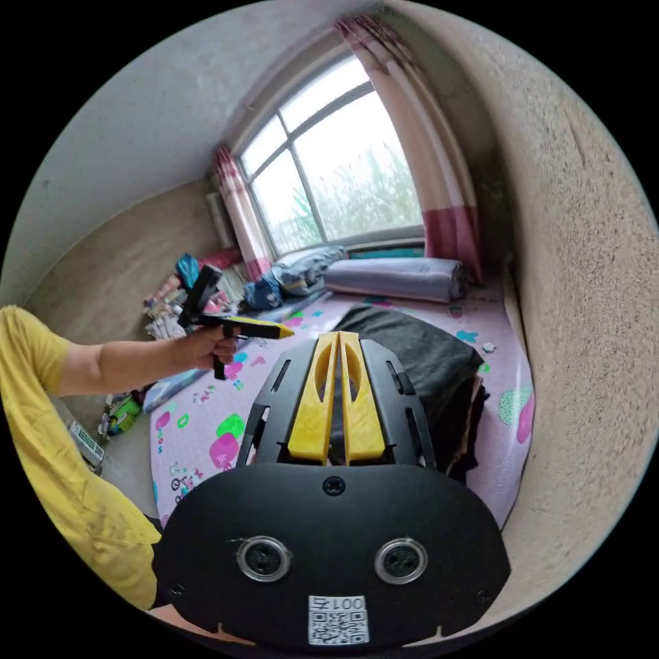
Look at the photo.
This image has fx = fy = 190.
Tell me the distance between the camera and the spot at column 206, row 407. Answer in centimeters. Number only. 86.5
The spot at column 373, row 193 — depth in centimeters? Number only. 138.8
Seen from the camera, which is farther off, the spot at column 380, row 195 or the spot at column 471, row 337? spot at column 380, row 195
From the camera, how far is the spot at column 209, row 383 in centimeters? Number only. 105.3
